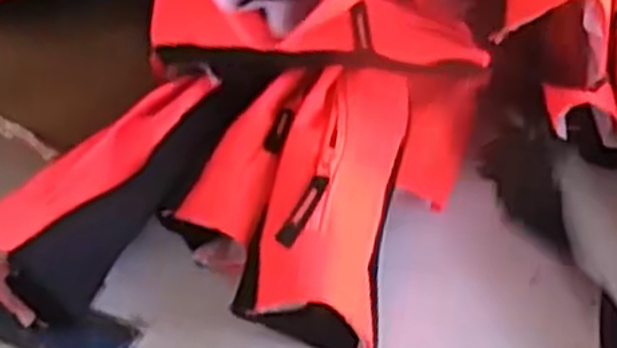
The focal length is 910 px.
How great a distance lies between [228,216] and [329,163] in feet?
0.26

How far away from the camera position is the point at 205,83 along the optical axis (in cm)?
63.4

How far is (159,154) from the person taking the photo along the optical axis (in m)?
0.62

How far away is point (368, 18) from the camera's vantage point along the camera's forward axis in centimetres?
58.6

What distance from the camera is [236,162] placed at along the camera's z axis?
595 millimetres

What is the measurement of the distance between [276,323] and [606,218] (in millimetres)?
228

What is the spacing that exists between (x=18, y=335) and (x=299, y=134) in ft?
0.69

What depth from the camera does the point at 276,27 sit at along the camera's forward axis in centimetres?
51.4

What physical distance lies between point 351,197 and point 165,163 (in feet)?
0.46

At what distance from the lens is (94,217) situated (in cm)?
58.6

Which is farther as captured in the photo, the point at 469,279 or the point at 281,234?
the point at 469,279

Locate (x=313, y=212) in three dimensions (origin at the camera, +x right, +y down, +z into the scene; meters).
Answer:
(0.004, 0.022, 0.535)

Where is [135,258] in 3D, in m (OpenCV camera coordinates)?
(-0.110, 0.054, 0.608)

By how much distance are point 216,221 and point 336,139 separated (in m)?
0.09

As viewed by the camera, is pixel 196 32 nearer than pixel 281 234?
No

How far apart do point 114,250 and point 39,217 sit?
56mm

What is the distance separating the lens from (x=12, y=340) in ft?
1.95

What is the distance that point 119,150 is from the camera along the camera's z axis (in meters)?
0.61

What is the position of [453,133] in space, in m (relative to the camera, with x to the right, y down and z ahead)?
(0.102, -0.028, 0.634)

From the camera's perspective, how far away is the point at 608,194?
2.001 ft

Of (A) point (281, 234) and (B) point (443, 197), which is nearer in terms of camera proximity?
(A) point (281, 234)
